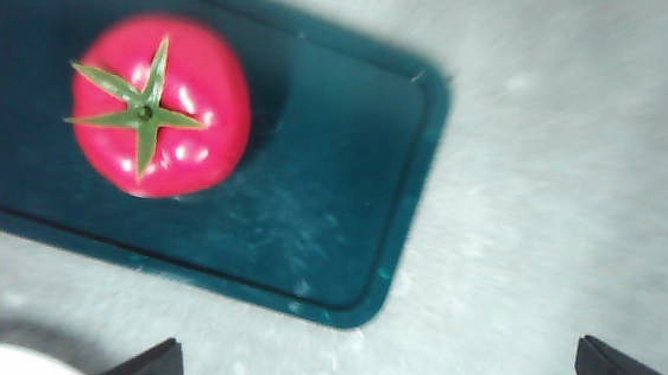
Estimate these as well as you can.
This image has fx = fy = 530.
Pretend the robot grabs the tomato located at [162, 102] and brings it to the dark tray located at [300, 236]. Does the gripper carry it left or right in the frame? right
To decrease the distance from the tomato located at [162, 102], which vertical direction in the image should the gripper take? up
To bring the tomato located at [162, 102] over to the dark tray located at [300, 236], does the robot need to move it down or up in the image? down
